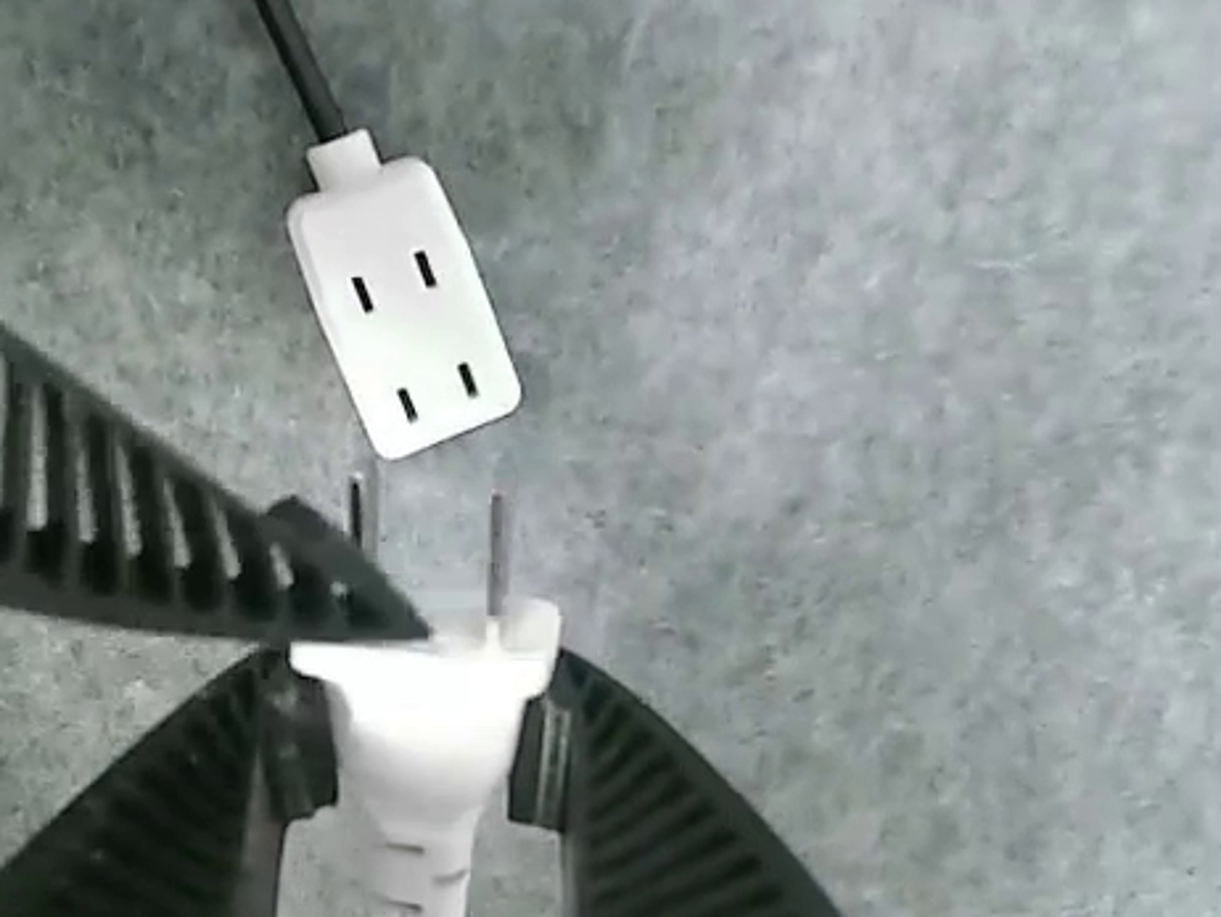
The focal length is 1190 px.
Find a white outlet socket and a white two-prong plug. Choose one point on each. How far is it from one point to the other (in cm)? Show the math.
White outlet socket: pixel (400, 315), depth ≈ 21.4 cm
White two-prong plug: pixel (410, 770), depth ≈ 11.4 cm
Gap across the image ≈ 5.9 cm
Depth gap = 21.4 - 11.4 = 10.0 cm
Distance = √(gap across the image² + depth gap²) = √(5.9² + 10.0²) = 11.6 cm
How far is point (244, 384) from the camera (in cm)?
23.4
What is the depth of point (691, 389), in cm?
24.7
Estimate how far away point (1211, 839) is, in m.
0.304
